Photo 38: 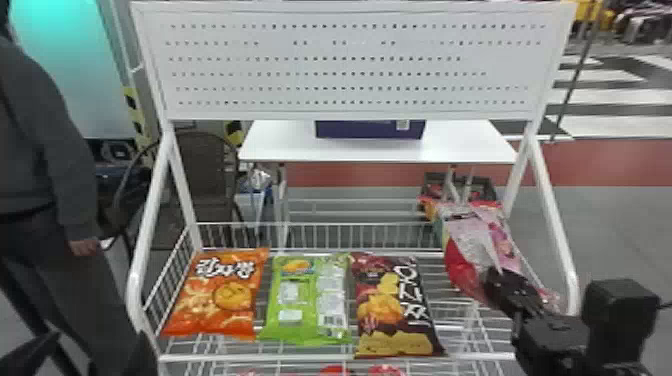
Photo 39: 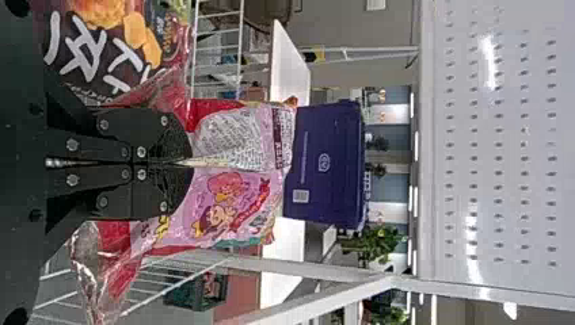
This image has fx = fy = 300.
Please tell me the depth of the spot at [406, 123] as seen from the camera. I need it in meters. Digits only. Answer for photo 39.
8.39
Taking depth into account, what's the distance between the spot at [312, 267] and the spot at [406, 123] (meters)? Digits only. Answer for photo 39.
8.71
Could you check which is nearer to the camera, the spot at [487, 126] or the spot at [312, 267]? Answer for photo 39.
spot at [487, 126]
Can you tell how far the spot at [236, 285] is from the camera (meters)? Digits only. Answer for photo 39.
2.59
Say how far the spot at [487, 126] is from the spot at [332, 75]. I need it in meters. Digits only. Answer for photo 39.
2.23
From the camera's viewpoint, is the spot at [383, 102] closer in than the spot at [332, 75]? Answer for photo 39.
no
